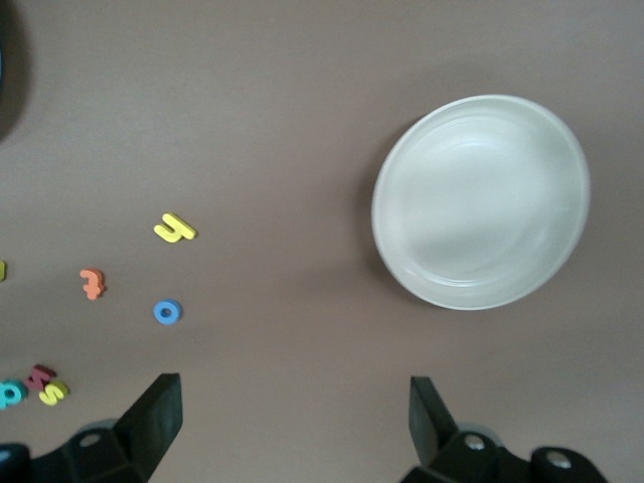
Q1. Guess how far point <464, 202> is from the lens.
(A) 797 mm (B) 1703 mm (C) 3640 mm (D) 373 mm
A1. (D) 373 mm

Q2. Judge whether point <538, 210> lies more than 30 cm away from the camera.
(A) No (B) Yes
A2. (B) Yes

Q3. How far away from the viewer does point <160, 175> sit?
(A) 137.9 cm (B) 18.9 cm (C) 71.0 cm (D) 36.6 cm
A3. (D) 36.6 cm

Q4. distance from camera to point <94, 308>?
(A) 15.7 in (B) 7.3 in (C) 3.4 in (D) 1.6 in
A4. (A) 15.7 in

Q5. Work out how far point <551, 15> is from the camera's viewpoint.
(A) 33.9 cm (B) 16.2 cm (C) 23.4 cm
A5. (A) 33.9 cm

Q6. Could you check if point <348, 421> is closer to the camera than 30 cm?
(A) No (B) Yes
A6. (A) No

